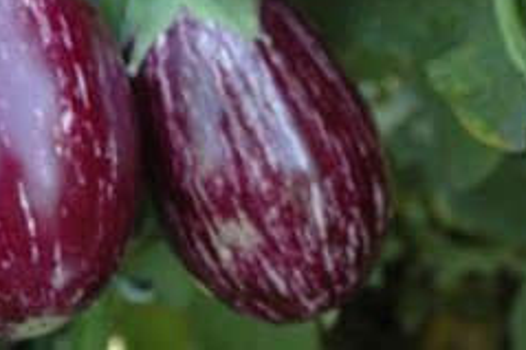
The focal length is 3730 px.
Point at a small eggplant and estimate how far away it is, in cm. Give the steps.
Location: (263, 163)
Endpoints: (188, 14), (322, 311)
Apparent size = sqrt((322 - 188)^2 + (311 - 14)^2) = 326 px
True size ≈ 8.1 cm
Distance = focal length * true size / apparent size = 3730 * 8.1 / 326 = 92.7 cm
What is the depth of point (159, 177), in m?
0.926
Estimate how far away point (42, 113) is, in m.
0.870
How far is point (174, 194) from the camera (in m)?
0.922
